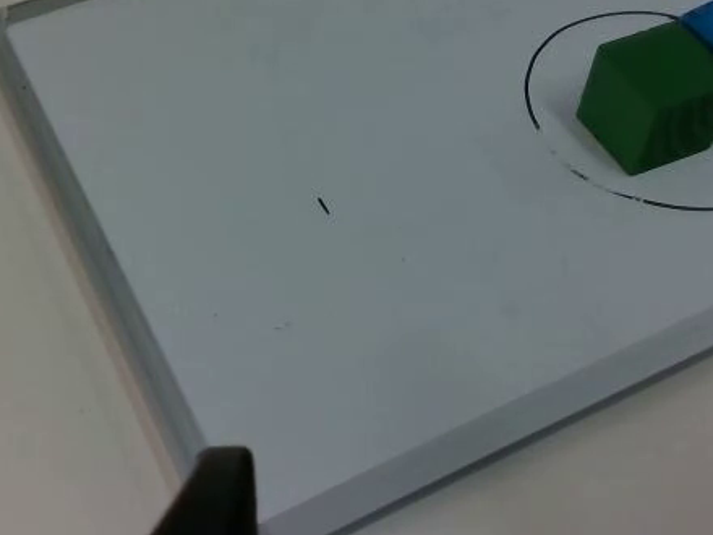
### What width must the gripper clear to close on the green cube? Measure in centimetres. Answer in a sentence.
The green cube is roughly 7.6 cm across.

